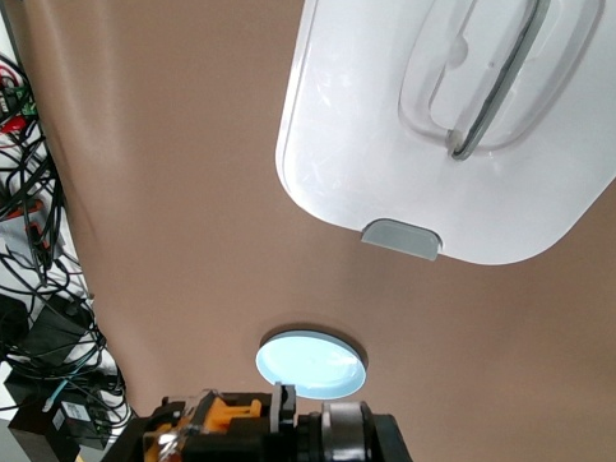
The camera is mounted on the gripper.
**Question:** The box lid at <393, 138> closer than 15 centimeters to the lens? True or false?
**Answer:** false

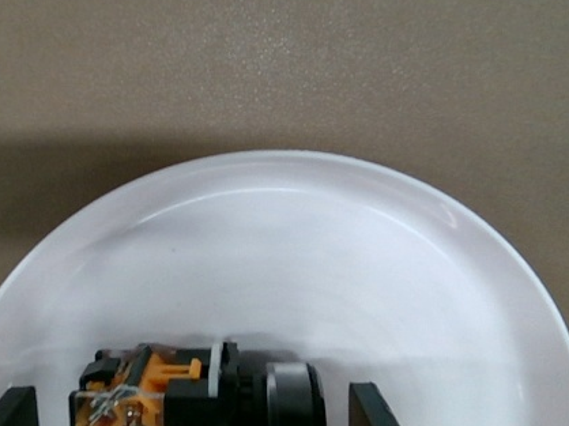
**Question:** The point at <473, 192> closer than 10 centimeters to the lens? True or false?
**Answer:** false

